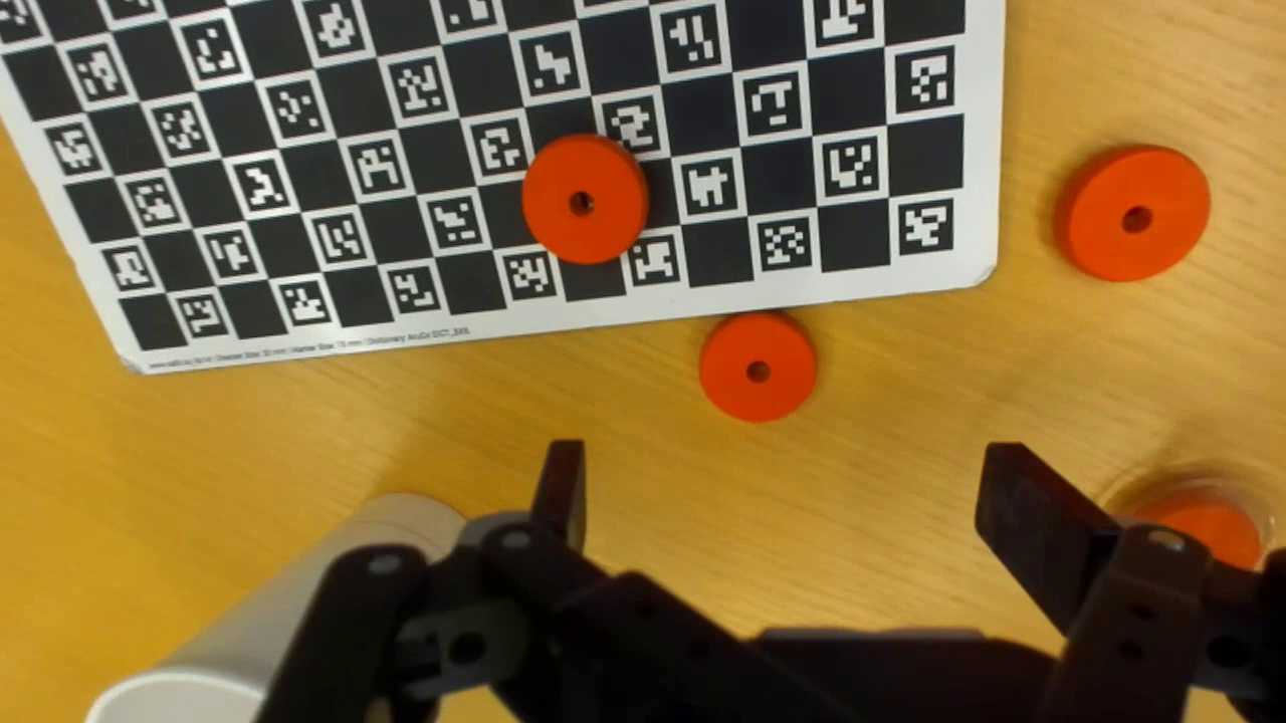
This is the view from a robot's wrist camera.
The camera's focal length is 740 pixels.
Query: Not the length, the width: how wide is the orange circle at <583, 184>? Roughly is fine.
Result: Approx. 4 centimeters
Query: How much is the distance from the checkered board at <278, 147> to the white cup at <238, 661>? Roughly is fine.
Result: Approx. 15 centimeters
